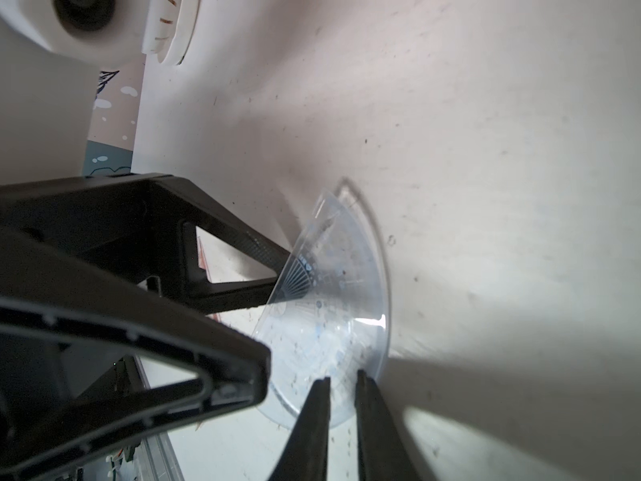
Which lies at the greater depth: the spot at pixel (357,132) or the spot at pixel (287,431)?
The spot at pixel (287,431)
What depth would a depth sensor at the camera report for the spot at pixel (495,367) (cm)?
6.9 cm
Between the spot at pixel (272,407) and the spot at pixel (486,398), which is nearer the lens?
The spot at pixel (486,398)
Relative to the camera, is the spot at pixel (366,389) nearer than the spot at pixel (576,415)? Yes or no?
No
